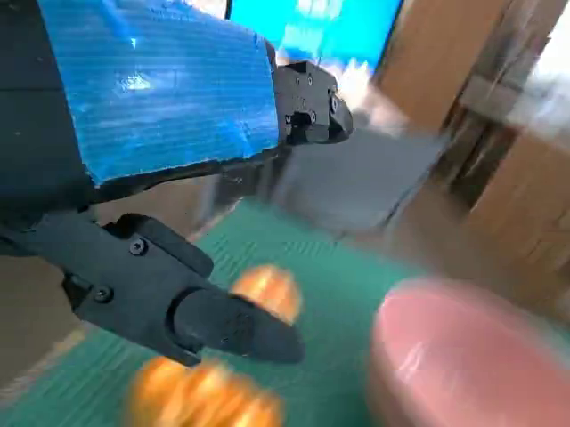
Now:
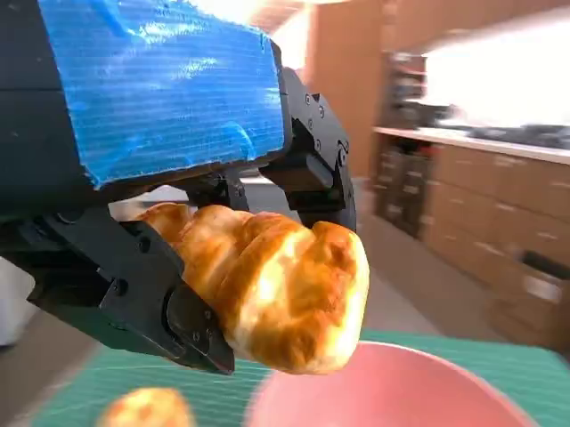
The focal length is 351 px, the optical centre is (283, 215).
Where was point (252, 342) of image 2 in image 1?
moved
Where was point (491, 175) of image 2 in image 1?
out of view
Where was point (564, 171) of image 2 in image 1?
out of view
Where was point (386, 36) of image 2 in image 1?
out of view
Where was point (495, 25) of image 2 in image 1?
out of view
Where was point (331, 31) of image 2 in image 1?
out of view
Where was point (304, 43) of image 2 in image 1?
out of view
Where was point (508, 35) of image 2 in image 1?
out of view
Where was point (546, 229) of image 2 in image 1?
out of view
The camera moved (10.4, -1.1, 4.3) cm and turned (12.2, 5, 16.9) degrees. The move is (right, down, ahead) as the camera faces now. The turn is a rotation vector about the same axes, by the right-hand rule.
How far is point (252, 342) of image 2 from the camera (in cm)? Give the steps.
In image 1: it moved, so can't triangulate
Depth ≈ 10.3 cm
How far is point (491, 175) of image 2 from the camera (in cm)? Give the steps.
In image 1: out of view, so can't triangulate
Depth ≈ 206.7 cm
